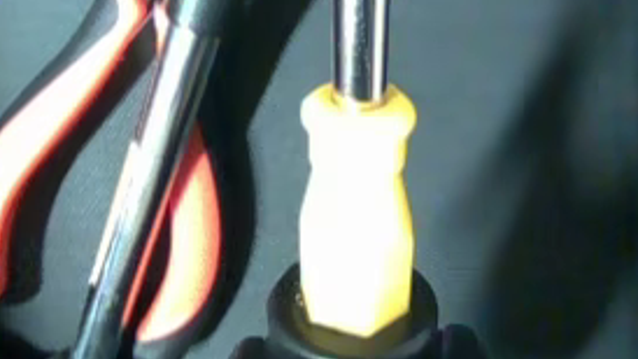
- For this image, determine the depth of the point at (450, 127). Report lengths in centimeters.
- I'd say 16.3 cm.
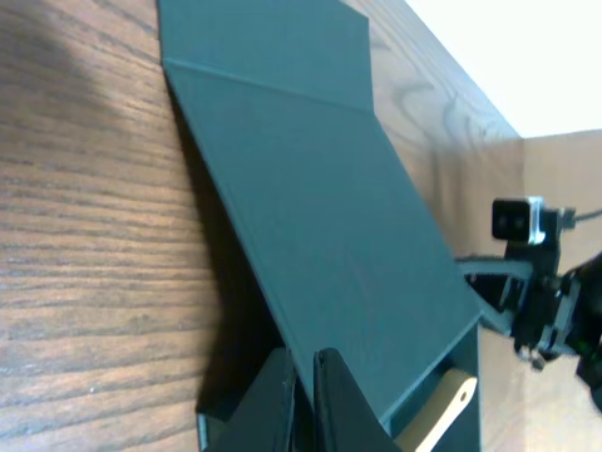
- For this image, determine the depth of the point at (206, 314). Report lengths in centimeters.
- I'd say 20.3 cm.
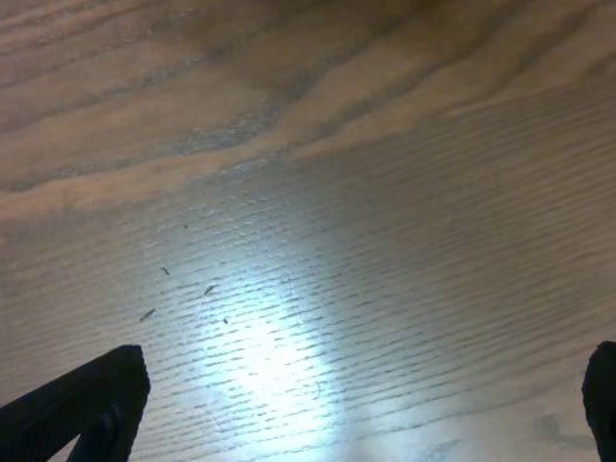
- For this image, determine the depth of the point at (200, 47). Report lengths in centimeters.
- I'd say 18.3 cm.
